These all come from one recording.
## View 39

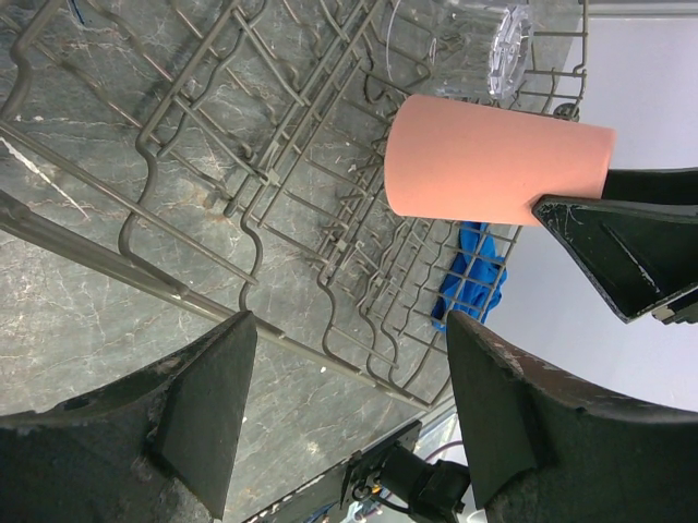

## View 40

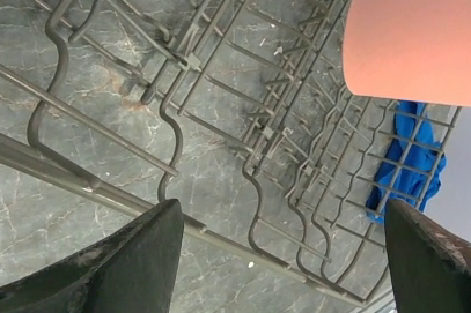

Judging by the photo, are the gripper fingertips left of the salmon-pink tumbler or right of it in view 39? left
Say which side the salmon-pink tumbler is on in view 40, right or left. right
